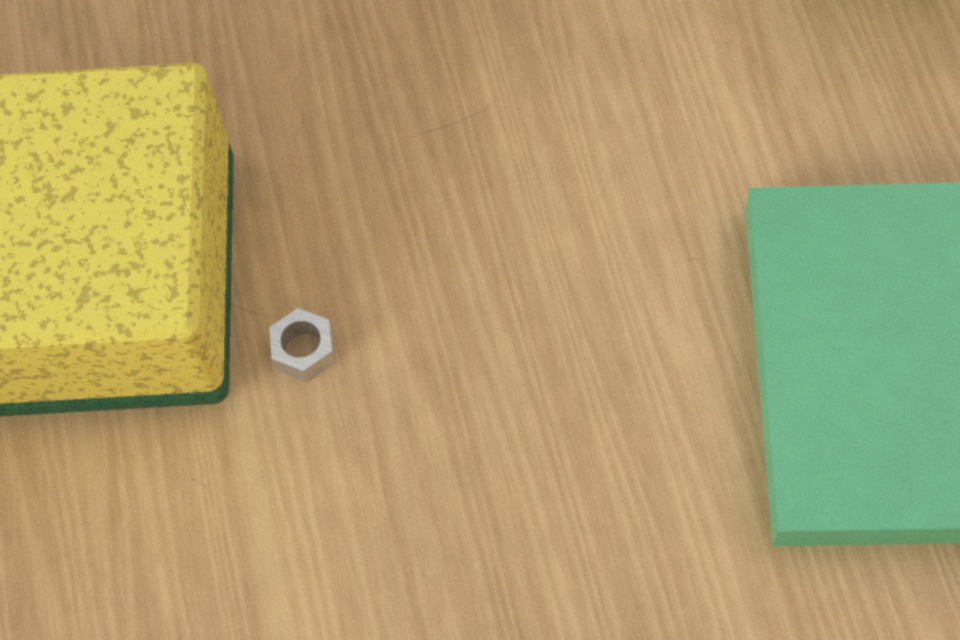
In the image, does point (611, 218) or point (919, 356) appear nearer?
point (919, 356)

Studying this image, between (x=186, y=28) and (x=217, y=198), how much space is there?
0.062 m

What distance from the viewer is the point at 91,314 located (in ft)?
1.081

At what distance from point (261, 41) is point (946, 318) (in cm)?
17.0

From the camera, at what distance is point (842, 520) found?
0.334 metres

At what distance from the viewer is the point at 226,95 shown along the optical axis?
39.4 centimetres

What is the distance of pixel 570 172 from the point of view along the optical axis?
0.381m

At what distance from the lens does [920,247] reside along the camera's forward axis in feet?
1.177

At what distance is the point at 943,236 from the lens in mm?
360

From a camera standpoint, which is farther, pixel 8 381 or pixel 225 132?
pixel 225 132

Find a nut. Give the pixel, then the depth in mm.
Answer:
[296,328], 363 mm

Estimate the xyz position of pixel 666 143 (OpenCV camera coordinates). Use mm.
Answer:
(42, -40, 383)

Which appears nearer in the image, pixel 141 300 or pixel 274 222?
pixel 141 300

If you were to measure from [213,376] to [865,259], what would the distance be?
0.139 m

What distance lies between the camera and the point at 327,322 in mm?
360

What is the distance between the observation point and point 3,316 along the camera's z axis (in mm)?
330

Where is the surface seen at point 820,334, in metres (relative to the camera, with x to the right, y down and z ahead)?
(0.071, 0.003, 0.351)

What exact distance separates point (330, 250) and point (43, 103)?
6.9cm
